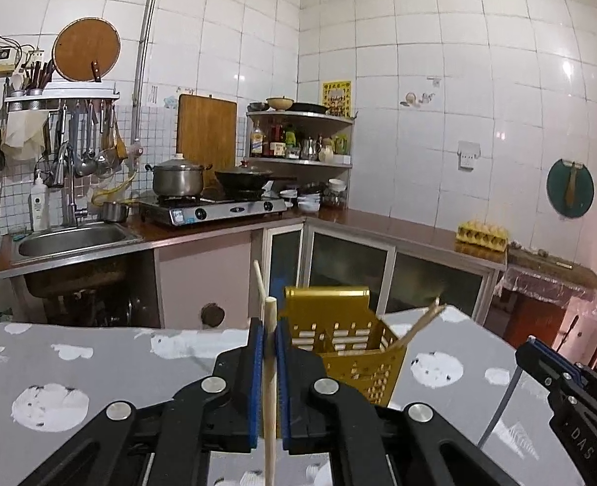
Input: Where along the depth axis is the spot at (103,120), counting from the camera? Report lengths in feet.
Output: 3.8
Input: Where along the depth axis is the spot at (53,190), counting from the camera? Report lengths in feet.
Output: 3.5
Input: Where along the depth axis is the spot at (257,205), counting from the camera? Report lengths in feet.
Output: 5.0
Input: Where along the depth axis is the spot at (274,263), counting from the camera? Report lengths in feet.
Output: 5.3
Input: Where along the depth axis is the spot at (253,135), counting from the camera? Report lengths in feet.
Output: 6.5
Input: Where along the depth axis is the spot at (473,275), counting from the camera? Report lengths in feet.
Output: 3.9
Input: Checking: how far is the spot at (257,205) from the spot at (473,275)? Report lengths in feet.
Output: 3.6
